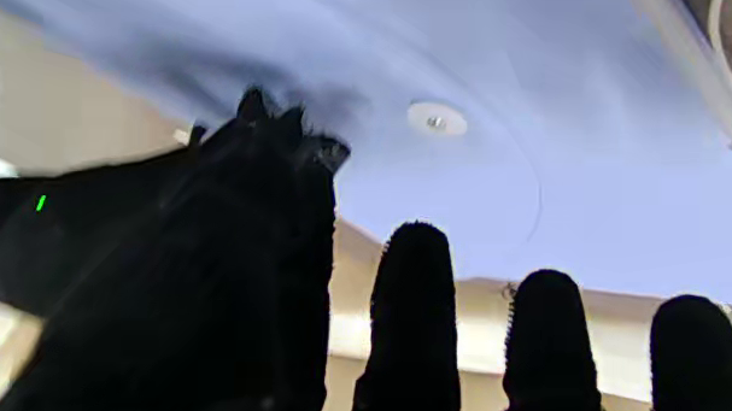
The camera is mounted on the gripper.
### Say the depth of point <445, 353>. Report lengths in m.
approx. 0.12 metres

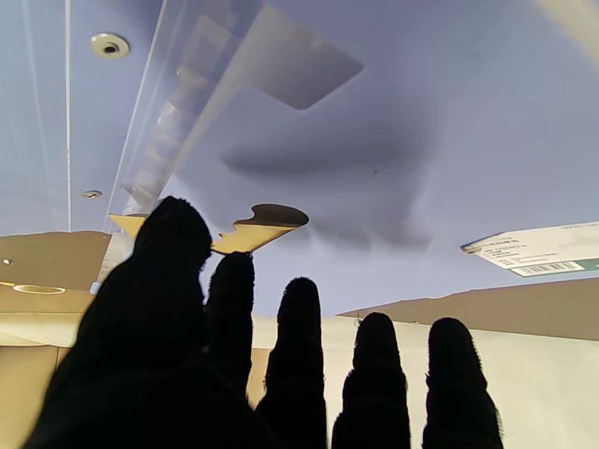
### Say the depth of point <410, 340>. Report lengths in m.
approx. 0.49 metres

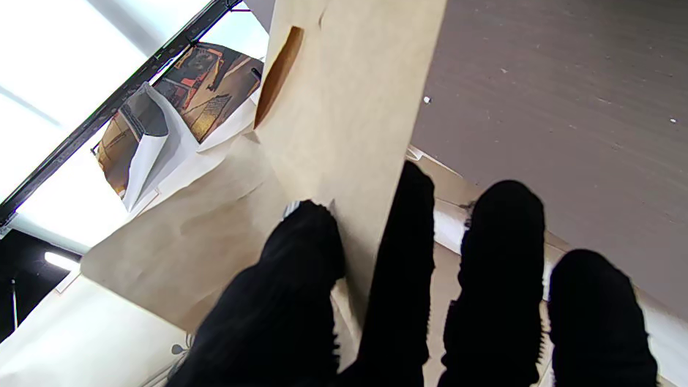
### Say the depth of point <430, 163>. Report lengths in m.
approx. 0.77 metres

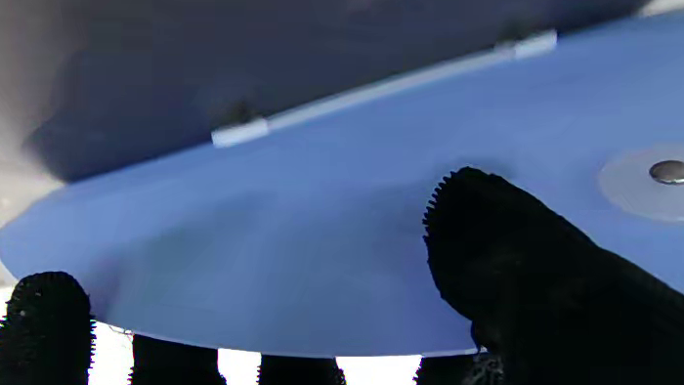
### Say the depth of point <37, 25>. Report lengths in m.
approx. 0.11 metres

